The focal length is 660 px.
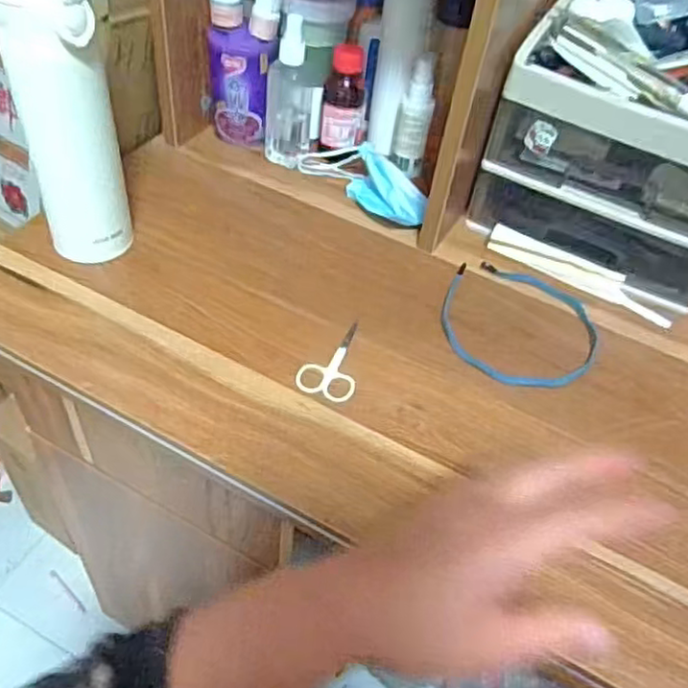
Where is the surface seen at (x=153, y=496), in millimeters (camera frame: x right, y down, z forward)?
(-175, 141, 592)

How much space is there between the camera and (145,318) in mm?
506

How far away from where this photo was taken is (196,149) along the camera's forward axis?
67.0 cm

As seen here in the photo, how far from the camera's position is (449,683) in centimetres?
82.9

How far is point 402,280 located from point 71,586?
857 millimetres

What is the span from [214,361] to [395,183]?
0.246 m

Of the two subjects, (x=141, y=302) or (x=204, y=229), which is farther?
(x=204, y=229)

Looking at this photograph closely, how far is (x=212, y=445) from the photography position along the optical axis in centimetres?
43.8

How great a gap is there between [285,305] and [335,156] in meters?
0.208

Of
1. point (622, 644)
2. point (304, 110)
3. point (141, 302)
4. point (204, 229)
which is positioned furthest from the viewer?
point (304, 110)

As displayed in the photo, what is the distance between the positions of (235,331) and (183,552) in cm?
25.1

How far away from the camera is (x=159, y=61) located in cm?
61.6

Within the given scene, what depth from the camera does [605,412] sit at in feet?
1.611

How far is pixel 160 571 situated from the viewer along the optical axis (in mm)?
695

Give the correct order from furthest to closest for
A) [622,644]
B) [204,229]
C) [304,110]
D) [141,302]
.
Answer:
[304,110]
[204,229]
[141,302]
[622,644]

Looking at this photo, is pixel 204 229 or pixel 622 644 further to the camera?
pixel 204 229

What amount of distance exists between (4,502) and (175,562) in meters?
0.640

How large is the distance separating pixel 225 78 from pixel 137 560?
511 millimetres

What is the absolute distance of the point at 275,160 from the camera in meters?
0.674

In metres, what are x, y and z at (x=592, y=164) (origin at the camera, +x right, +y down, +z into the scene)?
(0.205, -0.147, 0.565)

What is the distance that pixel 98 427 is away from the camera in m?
0.563

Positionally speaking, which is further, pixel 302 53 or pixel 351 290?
pixel 302 53

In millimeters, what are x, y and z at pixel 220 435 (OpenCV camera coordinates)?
(-85, 63, 444)
